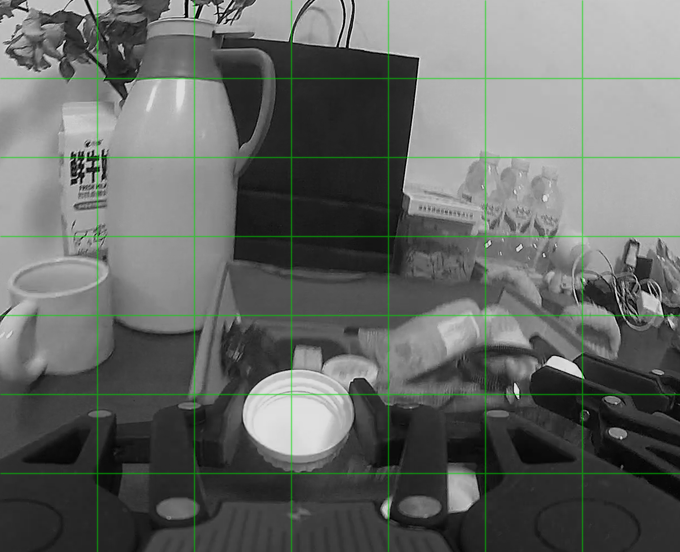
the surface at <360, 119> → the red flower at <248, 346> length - 33.4 centimeters.
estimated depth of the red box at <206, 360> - 23.2 centimeters.
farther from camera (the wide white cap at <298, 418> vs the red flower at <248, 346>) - The red flower.
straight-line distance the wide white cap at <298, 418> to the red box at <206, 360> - 12.1 centimeters.
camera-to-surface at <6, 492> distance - 4.6 centimeters.
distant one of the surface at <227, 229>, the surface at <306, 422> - The surface at <227, 229>.
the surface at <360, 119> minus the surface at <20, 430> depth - 27.6 centimeters.
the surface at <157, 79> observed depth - 32.5 centimeters.
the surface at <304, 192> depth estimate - 51.6 centimeters.
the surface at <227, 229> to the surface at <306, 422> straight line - 30.4 centimeters.
